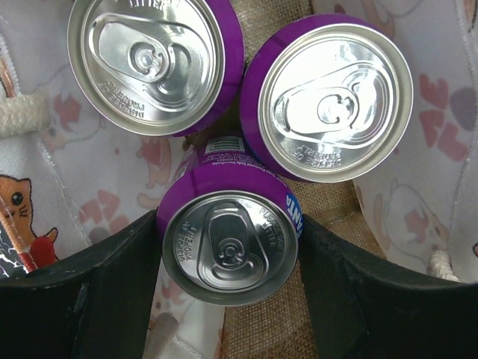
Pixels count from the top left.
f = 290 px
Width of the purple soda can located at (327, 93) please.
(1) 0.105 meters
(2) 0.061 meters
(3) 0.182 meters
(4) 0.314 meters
2
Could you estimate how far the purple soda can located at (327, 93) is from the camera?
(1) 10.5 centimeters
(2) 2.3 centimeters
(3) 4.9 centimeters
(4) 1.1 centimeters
1
